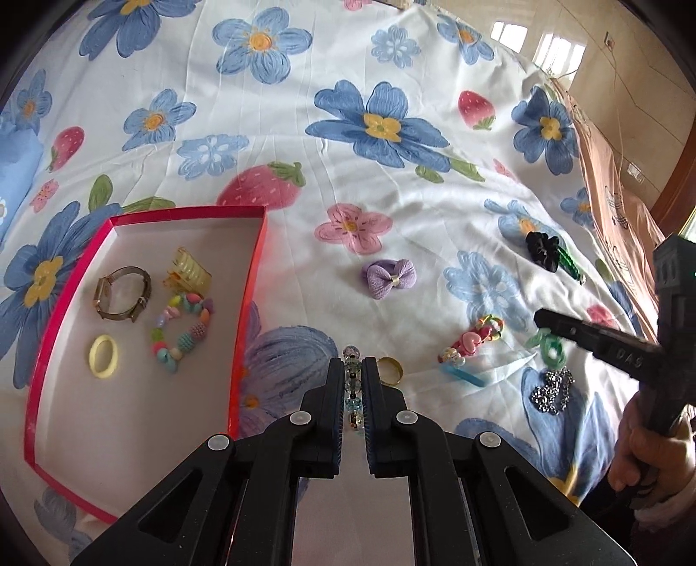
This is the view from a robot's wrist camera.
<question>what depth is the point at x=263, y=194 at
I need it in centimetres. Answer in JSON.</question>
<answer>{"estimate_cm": 29.6}</answer>
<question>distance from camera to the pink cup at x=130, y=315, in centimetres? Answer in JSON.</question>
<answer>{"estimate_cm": null}</answer>
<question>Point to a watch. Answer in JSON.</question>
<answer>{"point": [122, 294]}</answer>
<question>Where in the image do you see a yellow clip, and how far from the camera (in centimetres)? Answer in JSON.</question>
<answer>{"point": [187, 275], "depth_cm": 18.5}</answer>
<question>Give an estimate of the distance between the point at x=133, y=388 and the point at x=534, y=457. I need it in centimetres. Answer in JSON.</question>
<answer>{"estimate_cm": 31.2}</answer>
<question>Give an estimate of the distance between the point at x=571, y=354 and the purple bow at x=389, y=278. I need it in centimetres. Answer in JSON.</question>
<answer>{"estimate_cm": 22.7}</answer>
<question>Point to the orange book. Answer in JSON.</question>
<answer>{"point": null}</answer>
